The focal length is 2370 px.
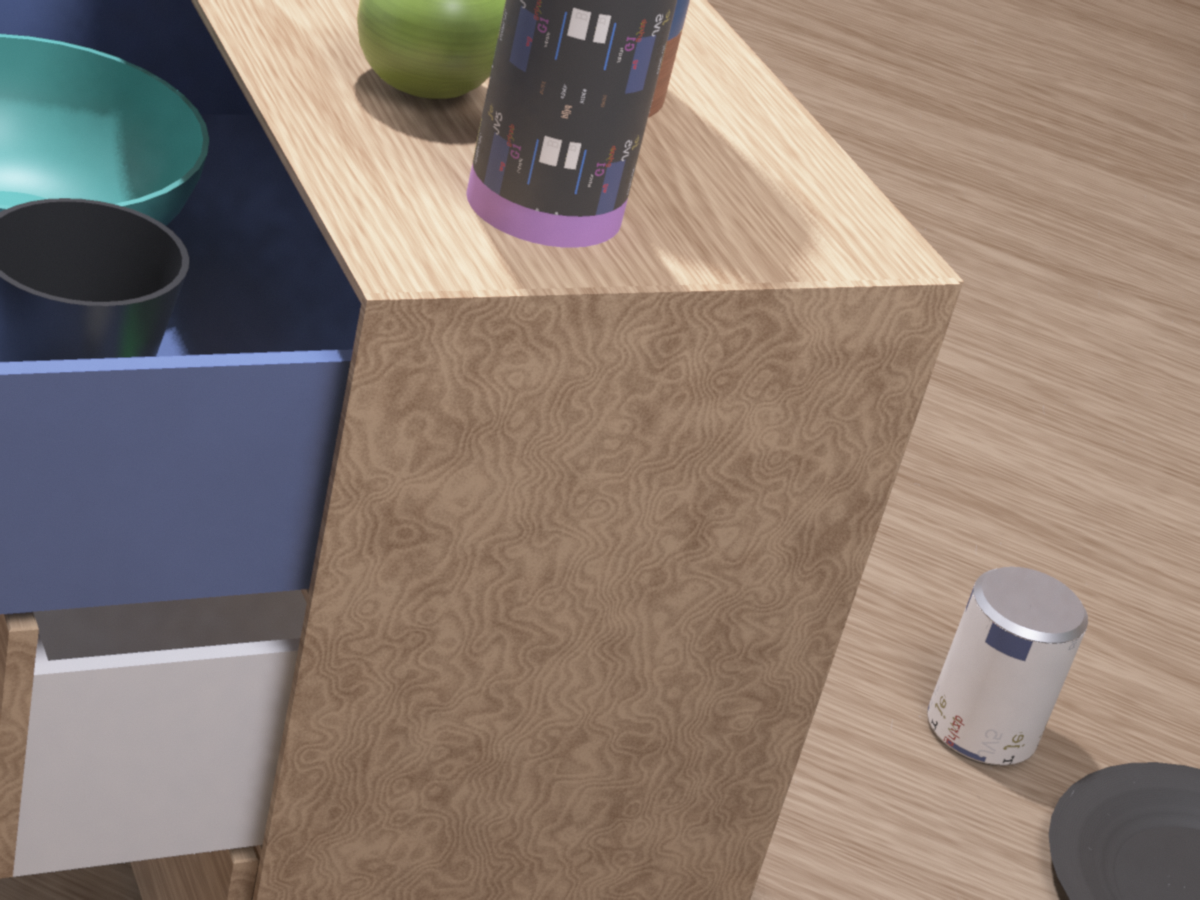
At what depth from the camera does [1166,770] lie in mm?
1520

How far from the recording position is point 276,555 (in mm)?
995

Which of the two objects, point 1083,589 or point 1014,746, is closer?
point 1014,746

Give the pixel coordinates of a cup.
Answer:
(88,270)

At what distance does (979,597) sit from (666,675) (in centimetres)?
40.8

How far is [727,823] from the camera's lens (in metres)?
1.203

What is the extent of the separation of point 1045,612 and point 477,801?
48.8 cm

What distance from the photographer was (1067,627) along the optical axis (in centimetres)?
146.1

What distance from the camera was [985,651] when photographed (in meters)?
1.468

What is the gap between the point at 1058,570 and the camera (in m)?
1.713

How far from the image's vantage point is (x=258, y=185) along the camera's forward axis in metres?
1.287

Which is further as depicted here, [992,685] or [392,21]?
[992,685]

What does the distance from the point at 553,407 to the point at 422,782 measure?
0.695 feet

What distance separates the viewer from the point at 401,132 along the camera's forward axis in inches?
41.20

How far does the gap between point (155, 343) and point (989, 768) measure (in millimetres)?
681

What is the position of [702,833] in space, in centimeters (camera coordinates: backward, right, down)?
(-120.0, 5.2, 19.4)

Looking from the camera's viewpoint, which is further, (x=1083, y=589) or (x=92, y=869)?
(x=1083, y=589)

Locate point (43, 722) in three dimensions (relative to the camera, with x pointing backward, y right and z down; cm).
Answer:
(-100.1, -23.5, 11.5)
